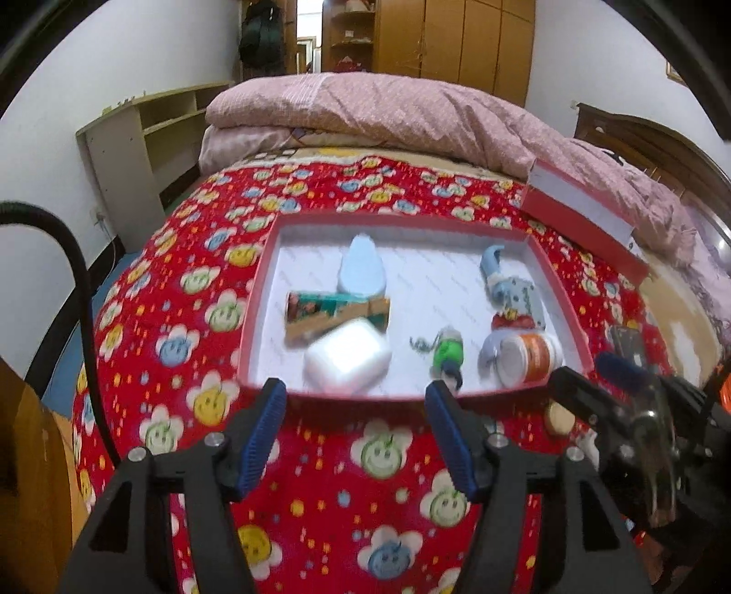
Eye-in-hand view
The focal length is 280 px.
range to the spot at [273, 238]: 24.3 cm.
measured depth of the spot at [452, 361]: 18.4 cm.
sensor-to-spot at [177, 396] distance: 17.4 cm.
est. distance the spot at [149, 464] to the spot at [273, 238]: 21.8 cm.
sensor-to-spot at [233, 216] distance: 33.1 cm.
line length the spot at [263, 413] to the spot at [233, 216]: 31.6 cm.
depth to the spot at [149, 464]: 5.6 cm.
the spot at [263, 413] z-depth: 9.2 cm.
